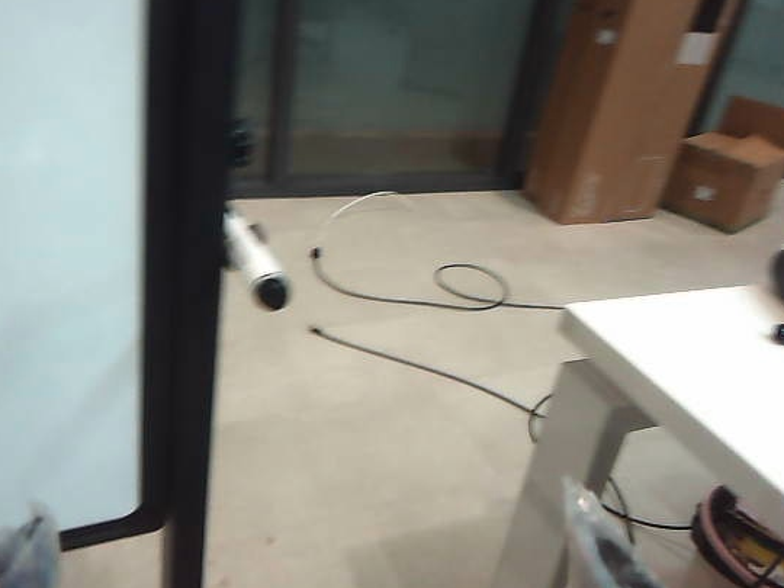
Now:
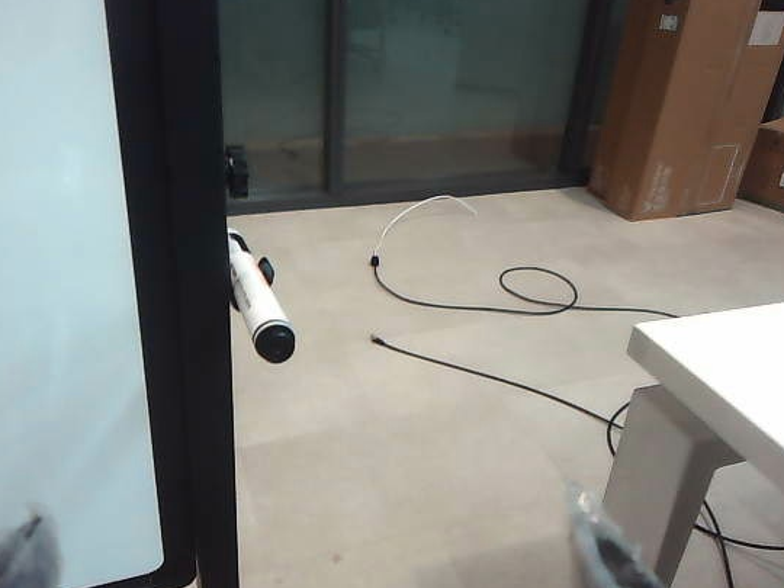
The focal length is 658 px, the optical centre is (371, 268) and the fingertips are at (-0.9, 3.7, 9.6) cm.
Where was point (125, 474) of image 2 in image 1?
[112, 422]
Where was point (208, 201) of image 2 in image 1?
[216, 164]
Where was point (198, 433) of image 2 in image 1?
[185, 383]
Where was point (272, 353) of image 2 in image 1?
[270, 302]
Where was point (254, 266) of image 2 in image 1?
[245, 231]
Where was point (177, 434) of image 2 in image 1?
[164, 385]
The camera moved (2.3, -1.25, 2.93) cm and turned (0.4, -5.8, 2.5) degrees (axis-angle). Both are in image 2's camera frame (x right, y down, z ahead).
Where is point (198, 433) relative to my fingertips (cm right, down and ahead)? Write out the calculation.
Match in image 1: (185, 383)
Lens distortion: small
Corrected for the turn = (185, 383) rotated by (-0.4, 5.8, -2.5) degrees = (260, 391)
Parallax in x = 260 − 198 = 62 px
Pixels from centre = 260 − 371 = -111 px
Depth = (focal length × move right − pixels from centre × move ahead) / parallax = (658 × 2.3 − (-111) × 2.93) / 62 = (1513.4 − (-325.23)) / 62 = 1838.63 / 62 = 29.7 cm
Right of the camera = (x − centre x) × depth / focal length = (198 − 371) × 29.7 / 658 = -7.8 cm
Down from the camera = (y − centre y) × depth / focal length = (433 − 268) × 29.7 / 658 = 7.4 cm
Offset = (right, down, depth) − fingertips = (-7.8, 7.4, 29.7) − (-0.9, 3.7, 9.6) = (-6.9, 3.7, 20.1) cm
Is that point where the fingertips would close? no
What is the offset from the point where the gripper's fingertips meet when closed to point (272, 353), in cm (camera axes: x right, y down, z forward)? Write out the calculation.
Match in image 1: (270, 302)
Lens distortion: small
Corrected for the turn = (270, 302) rotated by (-0.4, 5.8, -2.5) degrees = (339, 309)
Parallax in x = 339 − 272 = 67 px
Pixels from centre = 339 − 371 = -32 px
Depth = (focal length × move right − pixels from centre × move ahead) / parallax = (658 × 2.3 − (-32) × 2.93) / 67 = (1513.4 − (-93.76)) / 67 = 1607.16 / 67 = 24.0 cm
Right of the camera = (x − centre x) × depth / focal length = (272 − 371) × 24.0 / 658 = -3.6 cm
Down from the camera = (y − centre y) × depth / focal length = (353 − 268) × 24.0 / 658 = 3.1 cm
Offset = (right, down, depth) − fingertips = (-3.6, 3.1, 24.0) − (-0.9, 3.7, 9.6) = (-2.7, -0.6, 14.4) cm
Is that point where the fingertips would close? no
